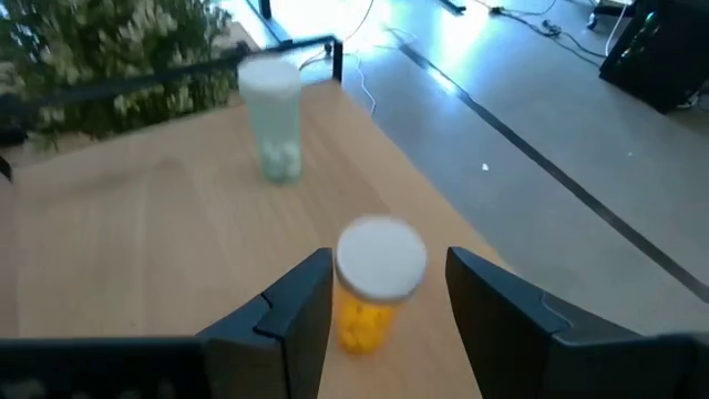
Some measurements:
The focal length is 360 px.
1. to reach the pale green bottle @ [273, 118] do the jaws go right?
no
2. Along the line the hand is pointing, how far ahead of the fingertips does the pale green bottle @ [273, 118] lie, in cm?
7.2
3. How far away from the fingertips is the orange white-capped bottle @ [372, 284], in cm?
1.5
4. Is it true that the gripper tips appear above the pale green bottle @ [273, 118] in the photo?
no
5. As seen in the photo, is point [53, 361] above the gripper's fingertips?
no
